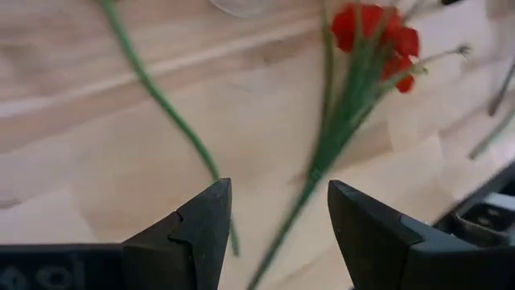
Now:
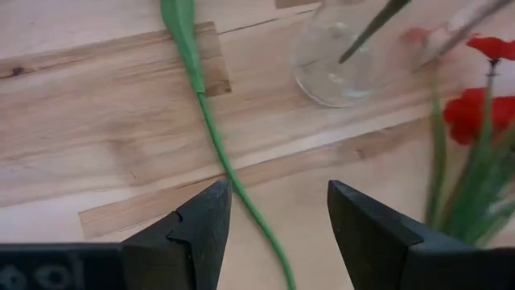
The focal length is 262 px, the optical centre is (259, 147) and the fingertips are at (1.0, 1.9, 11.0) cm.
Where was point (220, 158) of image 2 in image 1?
[135, 65]
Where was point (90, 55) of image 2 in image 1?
out of view
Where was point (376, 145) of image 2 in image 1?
[280, 53]
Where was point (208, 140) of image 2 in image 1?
[119, 47]
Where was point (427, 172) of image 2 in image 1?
[321, 76]
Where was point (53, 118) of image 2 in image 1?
out of view
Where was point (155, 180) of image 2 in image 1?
[65, 89]
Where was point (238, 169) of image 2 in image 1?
[155, 75]
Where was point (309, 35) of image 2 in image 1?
out of view
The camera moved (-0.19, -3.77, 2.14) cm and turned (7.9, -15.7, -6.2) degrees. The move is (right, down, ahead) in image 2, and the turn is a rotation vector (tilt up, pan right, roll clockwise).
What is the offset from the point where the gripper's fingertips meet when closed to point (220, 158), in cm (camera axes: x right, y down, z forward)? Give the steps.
In image 1: (135, 65)
Lens distortion: small
With the camera's turn undone = (135, 65) rotated by (-7.9, 15.7, 6.2) degrees = (224, 100)
Shift in y = 100 - 158 = -58 px
Pixels from centre = 100 - 147 = -47 px
Depth = (focal length × move down - pixels from centre × move ahead) / shift = (262 × (-3.77) - (-47) × 2.14) / (-58) = (-987.74 - (-100.58)) / (-58) = -887.16 / (-58) = 15.3 cm
Right of the camera = (x - centre x) × depth / focal length = (220 - 259) × 15.3 / 262 = -2.3 cm
Down from the camera = (y - centre y) × depth / focal length = (158 - 147) × 15.3 / 262 = 0.6 cm
From the fingertips = (right, down, depth) - fingertips = (-2.3, 0.6, 15.3) - (1.0, 1.9, 11.0) = (-3.3, -1.3, 4.3) cm
If I closed now, would that point be between the fingertips? no
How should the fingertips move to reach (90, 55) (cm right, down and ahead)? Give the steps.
In image 1: out of view, so can't triangulate
Depth ≈ 14.1 cm
Right of the camera = (x - centre x) × depth / focal length = (90 - 259) × 14.1 / 262 = -9.1 cm
Down from the camera = (y - centre y) × depth / focal length = (55 - 147) × 14.1 / 262 = -5.0 cm
From the fingertips = (right, down, depth) - fingertips = (-9.1, -5.0, 14.1) - (1.0, 1.9, 11.0) = (-10.1, -6.9, 3.1) cm
If I closed now, would that point be between the fingertips? no
